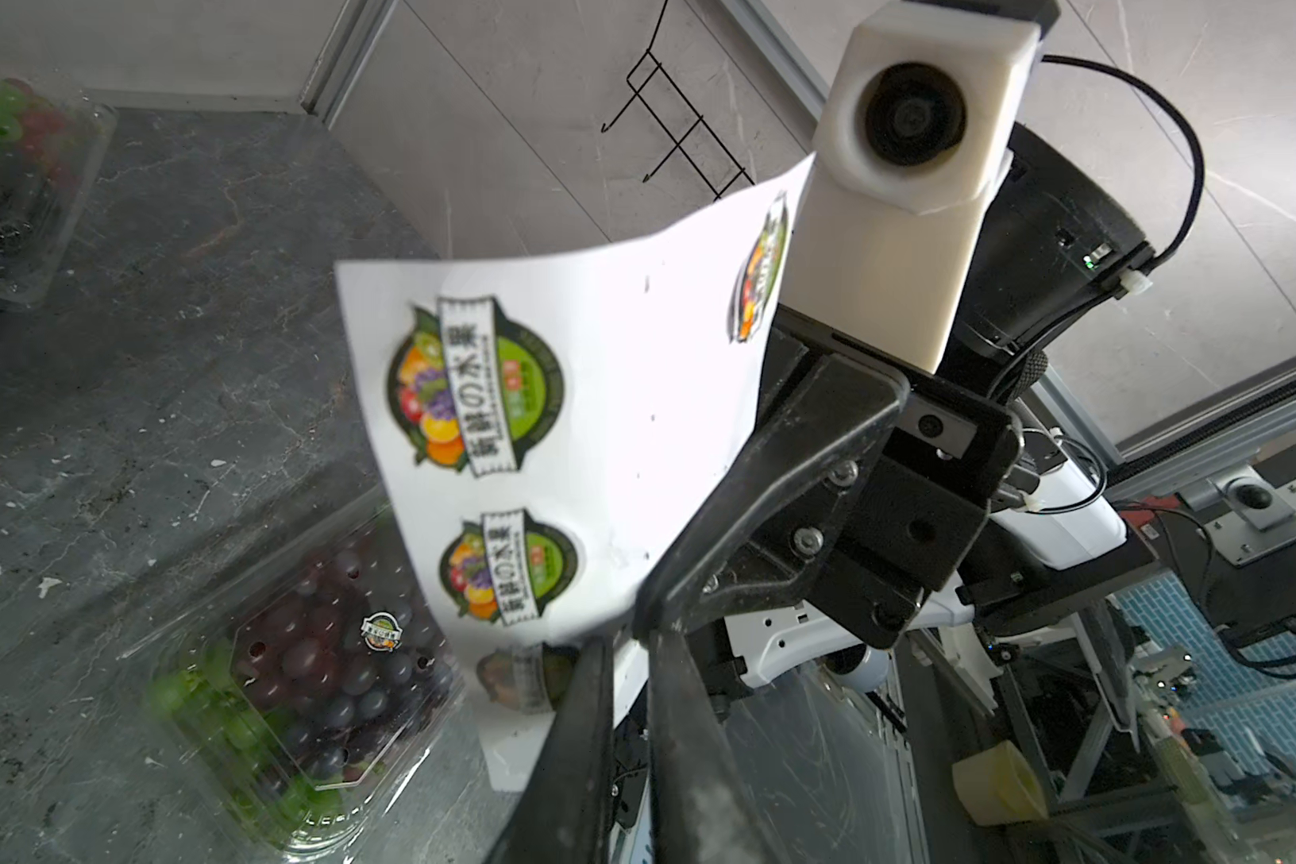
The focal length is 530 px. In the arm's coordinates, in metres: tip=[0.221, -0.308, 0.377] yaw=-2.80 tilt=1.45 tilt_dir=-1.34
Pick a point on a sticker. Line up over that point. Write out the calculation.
Sticker: pixel (476, 376)
Going straight down, the gripper lands: below the image
Error right in the image ≈ -0.053 m
Error up in the image ≈ -0.001 m
Image right, in the arm's axes = (cos(yaw), sin(yaw)) = (cos(-2.80), sin(-2.80)) = (-0.942, -0.335)
Image up, in the arm's axes = (-sin(yaw), cos(yaw)) = (0.335, -0.942)
Move = error right * image right + error up * image up = -0.053 * (-0.942, -0.335) + (-0.001) * (0.335, -0.942) = (0.050, 0.019) m
New position = tip + move = (0.221, -0.308) + (0.050, 0.019) = (0.271, -0.289) m
Distance to move = sqrt(0.050^2 + 0.019^2) = 0.053 m
Already lined up (within 0.02 m)? 0.053 >= 0.02, so no
